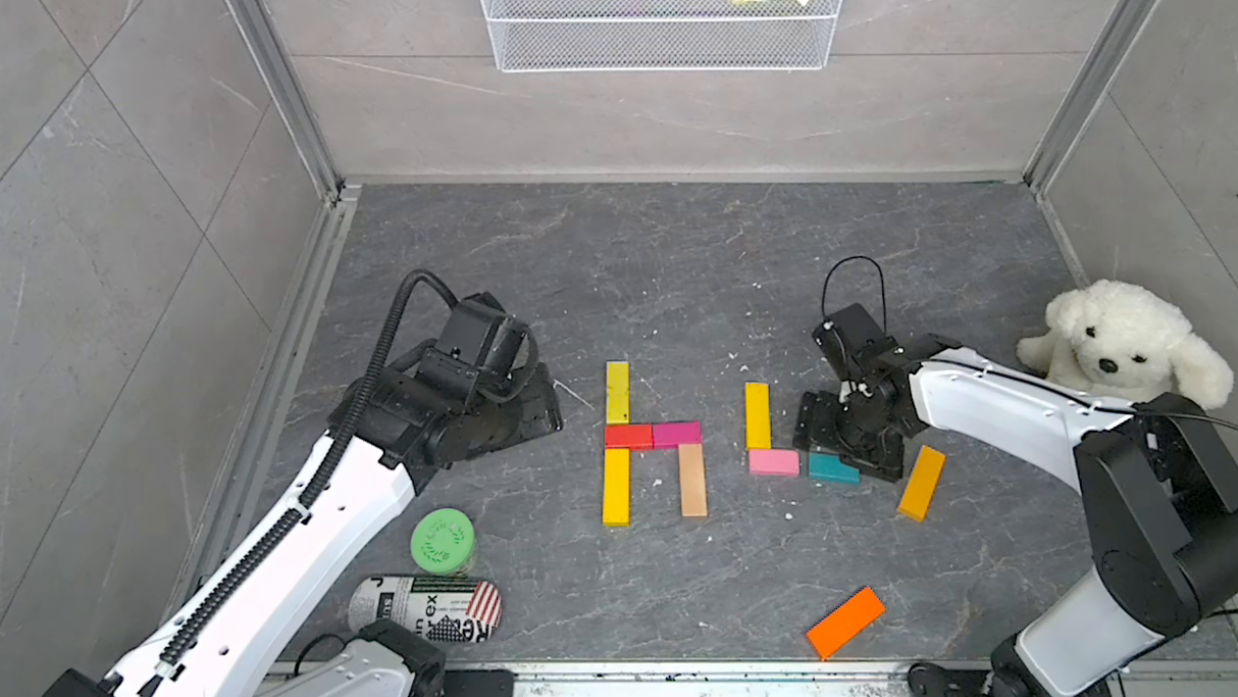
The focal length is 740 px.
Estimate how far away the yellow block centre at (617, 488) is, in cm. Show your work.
Edges: (617, 449), (617, 527)
Actual size ≈ 8.8 cm
Size in pixels = 527 - 449 = 78 px
Depth = focal length · actual size / size in pixels = 740 · 8.8 / 78 = 83.5 cm
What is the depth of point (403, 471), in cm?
50.0
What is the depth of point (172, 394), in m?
0.885
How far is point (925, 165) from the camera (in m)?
1.261
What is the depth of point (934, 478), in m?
0.901
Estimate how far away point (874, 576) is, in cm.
83.8
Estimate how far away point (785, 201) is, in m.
1.211
